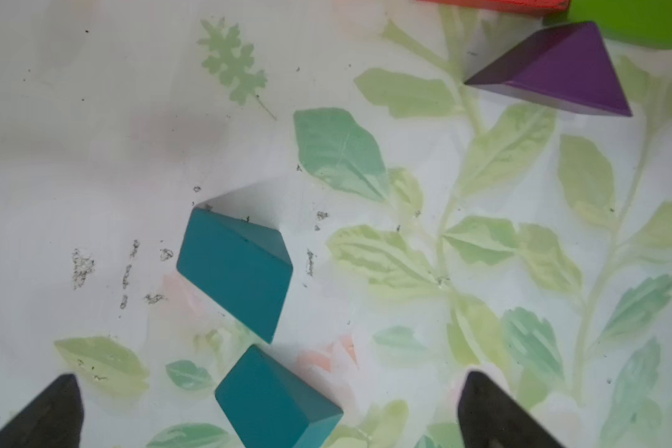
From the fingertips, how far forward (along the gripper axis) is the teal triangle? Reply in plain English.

The axial distance from the jaws to the teal triangle is 67 millimetres.

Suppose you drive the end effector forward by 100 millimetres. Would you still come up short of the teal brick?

No

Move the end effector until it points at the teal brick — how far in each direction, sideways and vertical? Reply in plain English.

To aim the arm at the teal brick, jog it 1 millimetre to the right and 84 millimetres down.

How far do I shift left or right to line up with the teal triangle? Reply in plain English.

For the fingers to line up with the teal triangle, the hand should shift 16 millimetres to the left.

